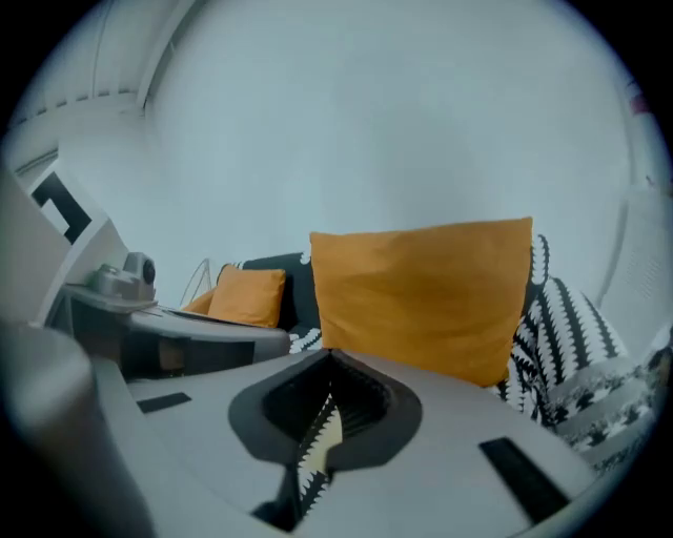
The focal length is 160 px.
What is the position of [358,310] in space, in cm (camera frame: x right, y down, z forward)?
(4.6, 9.2, 33.0)

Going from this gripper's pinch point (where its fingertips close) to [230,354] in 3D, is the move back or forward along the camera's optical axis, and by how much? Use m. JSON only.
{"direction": "back", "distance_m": 0.039}

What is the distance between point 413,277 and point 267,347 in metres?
0.255

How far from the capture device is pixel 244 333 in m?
0.080

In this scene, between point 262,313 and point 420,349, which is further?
point 262,313

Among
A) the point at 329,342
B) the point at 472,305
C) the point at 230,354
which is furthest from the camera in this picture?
the point at 329,342

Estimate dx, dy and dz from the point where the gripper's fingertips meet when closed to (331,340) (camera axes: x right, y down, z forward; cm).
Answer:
(-0.5, 13.6, 27.9)

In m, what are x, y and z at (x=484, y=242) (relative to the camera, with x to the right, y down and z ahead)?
(0.253, -0.043, 0.212)

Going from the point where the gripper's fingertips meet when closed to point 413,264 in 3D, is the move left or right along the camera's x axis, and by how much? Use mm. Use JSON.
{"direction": "right", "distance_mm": 144}

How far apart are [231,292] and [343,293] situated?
0.459m

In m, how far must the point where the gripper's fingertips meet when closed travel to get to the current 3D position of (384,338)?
0.246

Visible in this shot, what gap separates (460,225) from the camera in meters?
0.241

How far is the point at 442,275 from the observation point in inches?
9.53

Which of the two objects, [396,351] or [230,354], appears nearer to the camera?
[230,354]

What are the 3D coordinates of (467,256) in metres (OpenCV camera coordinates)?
(0.220, -0.018, 0.222)

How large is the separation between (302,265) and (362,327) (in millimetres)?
317

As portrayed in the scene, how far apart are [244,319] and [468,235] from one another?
645mm

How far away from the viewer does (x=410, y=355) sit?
0.282 m

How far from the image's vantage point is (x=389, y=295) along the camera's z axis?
0.292 m

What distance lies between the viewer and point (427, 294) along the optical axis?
0.843 feet

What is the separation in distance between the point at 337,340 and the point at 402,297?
198 mm

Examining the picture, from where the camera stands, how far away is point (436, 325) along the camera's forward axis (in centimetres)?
25.3

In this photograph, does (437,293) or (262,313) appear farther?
(262,313)

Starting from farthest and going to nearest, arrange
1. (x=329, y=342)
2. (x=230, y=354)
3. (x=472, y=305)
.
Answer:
1. (x=329, y=342)
2. (x=472, y=305)
3. (x=230, y=354)

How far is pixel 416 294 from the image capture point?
267 mm

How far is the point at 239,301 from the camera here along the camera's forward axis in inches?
20.09

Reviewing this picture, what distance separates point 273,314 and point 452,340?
525mm
